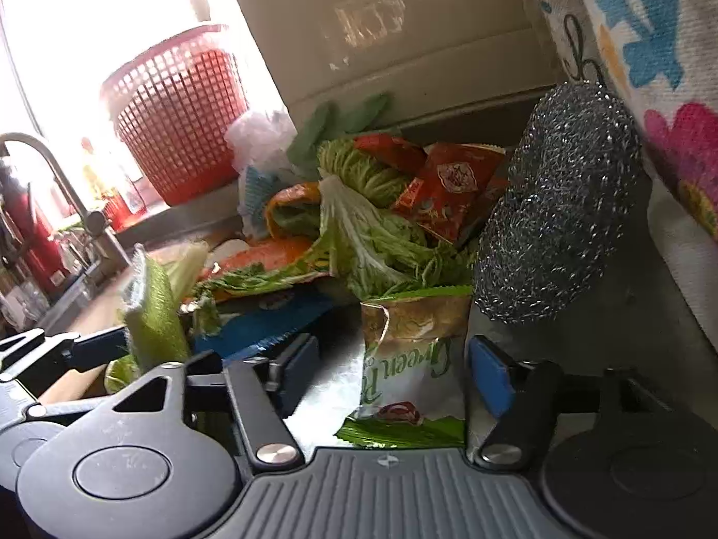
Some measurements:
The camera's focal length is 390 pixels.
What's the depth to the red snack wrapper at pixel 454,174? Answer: 222 millimeters.
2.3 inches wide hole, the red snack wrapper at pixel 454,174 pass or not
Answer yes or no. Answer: Yes.
